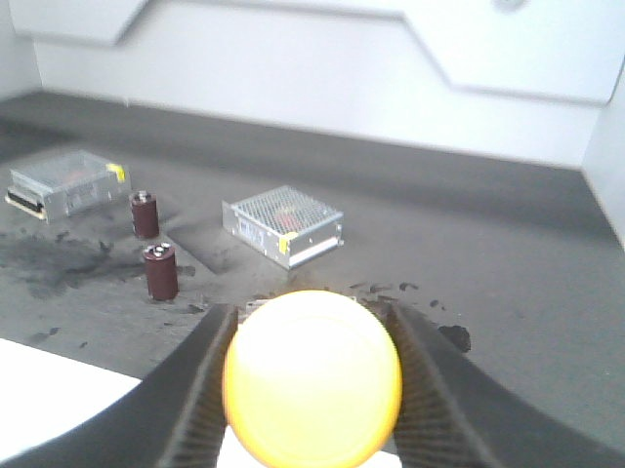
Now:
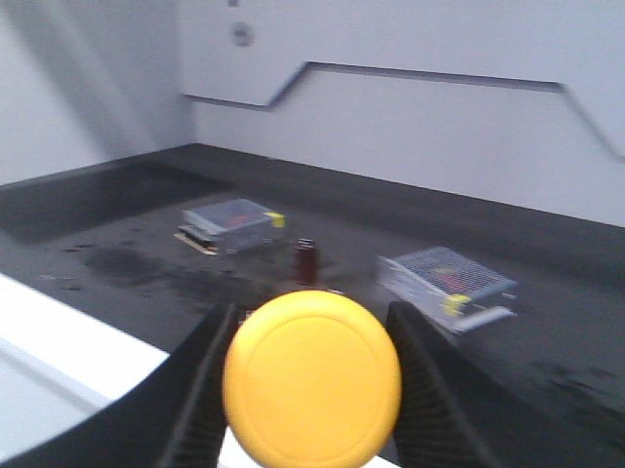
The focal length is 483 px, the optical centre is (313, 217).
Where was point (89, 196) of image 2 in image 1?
out of view
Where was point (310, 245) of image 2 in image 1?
[144, 197]
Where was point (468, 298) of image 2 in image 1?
[301, 235]
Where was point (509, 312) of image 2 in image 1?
[336, 242]
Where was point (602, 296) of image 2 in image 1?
[425, 218]
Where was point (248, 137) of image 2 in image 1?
[96, 81]
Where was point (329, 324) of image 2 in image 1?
moved
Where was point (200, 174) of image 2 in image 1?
[40, 126]
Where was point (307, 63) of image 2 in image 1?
out of view
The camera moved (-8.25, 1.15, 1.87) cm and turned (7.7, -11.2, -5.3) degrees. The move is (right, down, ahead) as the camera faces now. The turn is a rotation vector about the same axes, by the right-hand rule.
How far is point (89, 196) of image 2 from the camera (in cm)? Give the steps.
In image 1: out of view, so can't triangulate
Depth by eye: about 87.1 cm
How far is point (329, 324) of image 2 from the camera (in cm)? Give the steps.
In image 1: it moved, so can't triangulate
Depth by eye: about 10.4 cm
